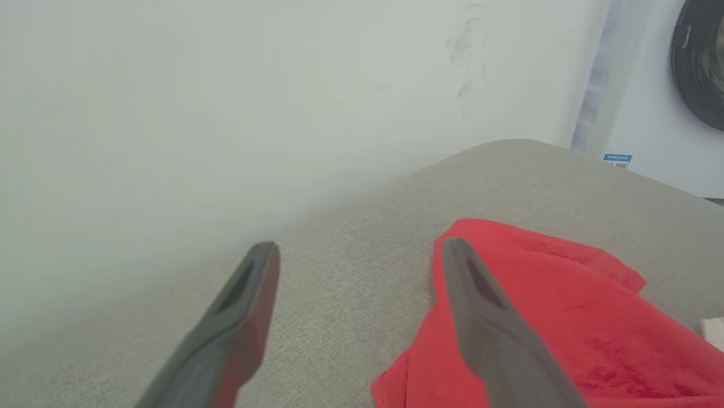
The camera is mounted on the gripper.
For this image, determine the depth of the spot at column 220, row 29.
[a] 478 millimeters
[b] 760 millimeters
a
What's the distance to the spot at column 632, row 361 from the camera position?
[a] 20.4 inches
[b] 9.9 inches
b
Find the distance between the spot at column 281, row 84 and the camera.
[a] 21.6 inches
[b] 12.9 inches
a
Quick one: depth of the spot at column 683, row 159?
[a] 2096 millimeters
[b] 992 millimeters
b
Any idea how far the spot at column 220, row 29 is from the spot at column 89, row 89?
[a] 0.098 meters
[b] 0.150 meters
b
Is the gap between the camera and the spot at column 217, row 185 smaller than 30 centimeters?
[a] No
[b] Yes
a
